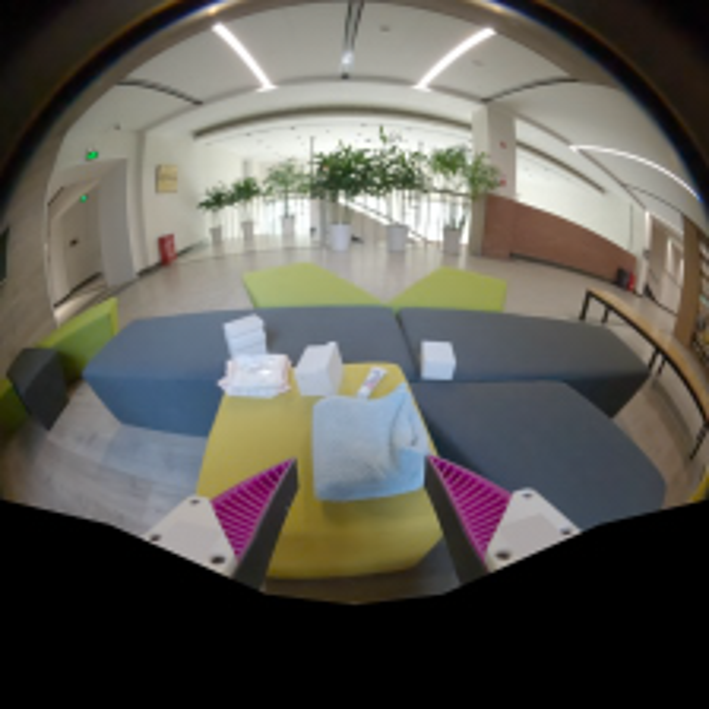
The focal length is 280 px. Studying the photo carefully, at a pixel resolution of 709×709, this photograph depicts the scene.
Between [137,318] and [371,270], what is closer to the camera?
[137,318]

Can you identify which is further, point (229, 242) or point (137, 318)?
point (229, 242)

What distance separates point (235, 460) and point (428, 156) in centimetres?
450.7

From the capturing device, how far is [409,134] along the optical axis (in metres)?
4.672

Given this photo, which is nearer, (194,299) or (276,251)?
(194,299)

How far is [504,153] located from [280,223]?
4.775 m

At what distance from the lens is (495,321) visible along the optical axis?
101.6 cm

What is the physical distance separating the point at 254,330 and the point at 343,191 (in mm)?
3675

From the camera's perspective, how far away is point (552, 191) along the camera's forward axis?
183.72 inches

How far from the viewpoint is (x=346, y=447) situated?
42.7 centimetres

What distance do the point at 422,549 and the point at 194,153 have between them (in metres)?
7.272

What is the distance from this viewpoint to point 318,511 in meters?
0.361

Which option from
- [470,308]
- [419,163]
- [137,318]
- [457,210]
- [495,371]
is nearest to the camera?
[495,371]

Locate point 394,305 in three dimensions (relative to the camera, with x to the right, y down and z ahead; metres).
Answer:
(0.165, -0.206, 1.156)

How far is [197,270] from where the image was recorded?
3522 mm

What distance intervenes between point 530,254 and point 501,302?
14.157 feet

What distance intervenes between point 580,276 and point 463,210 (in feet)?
9.641

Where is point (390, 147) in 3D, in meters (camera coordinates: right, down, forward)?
(0.538, -3.103, 3.265)

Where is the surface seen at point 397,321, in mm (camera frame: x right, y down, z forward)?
(159, -124, 1035)

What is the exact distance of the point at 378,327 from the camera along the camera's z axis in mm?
956

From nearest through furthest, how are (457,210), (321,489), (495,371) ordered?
(321,489) < (495,371) < (457,210)

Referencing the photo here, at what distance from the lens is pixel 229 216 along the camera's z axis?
18.162 feet

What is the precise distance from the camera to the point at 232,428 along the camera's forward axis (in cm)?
49.5
